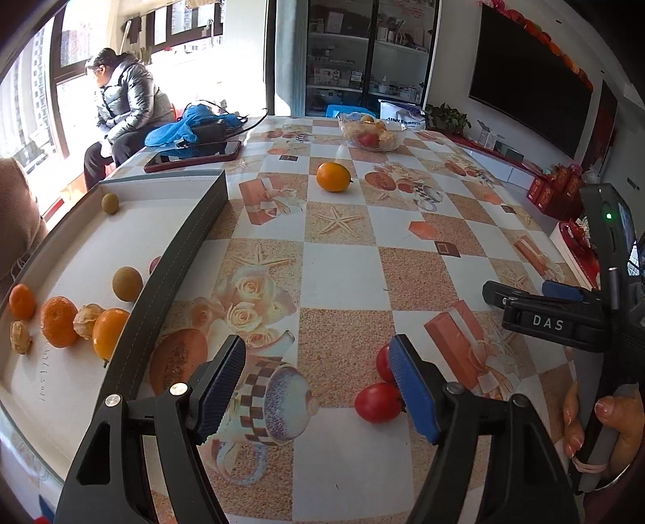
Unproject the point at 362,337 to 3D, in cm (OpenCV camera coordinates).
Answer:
(2.9, 3.9, 15.1)

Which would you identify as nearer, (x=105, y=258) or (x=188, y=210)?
(x=105, y=258)

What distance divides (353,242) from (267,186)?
0.419 ft

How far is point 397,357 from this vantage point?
0.100m

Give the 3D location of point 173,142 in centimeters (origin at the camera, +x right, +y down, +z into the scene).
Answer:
(-29.0, -26.8, 38.7)

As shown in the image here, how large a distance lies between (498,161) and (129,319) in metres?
2.535

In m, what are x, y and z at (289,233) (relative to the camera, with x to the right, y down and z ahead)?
(-0.023, -0.036, 0.212)

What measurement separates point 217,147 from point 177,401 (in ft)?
1.292

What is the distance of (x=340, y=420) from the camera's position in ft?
0.378

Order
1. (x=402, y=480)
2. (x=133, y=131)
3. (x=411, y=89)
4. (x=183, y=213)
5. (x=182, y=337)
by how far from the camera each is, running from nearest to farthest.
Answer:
(x=402, y=480) < (x=182, y=337) < (x=183, y=213) < (x=133, y=131) < (x=411, y=89)

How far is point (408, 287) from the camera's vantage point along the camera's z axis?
18.0cm

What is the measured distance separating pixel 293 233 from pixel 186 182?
13.8 centimetres

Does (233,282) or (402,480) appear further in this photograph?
(233,282)

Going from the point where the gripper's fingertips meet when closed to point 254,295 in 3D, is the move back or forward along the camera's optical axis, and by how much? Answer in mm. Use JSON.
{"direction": "forward", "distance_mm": 35}

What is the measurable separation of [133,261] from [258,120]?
1.552ft

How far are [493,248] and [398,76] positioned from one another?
1.893 m

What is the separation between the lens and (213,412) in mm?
69

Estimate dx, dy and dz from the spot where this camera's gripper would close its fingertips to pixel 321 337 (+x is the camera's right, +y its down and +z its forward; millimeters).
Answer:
(3, 4, 19)

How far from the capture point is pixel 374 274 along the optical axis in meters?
0.187

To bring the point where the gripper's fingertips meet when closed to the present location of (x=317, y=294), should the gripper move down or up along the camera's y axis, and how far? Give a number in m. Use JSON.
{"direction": "up", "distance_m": 0.021}

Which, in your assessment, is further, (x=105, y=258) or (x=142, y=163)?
(x=142, y=163)

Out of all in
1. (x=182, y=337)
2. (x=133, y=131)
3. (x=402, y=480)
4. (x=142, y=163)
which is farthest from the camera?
(x=133, y=131)

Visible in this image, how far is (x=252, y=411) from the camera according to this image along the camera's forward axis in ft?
0.375

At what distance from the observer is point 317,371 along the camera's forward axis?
13.4 cm

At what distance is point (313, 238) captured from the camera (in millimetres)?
210

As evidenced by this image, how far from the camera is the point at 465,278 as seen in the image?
0.631 ft

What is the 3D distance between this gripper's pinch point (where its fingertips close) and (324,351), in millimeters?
17
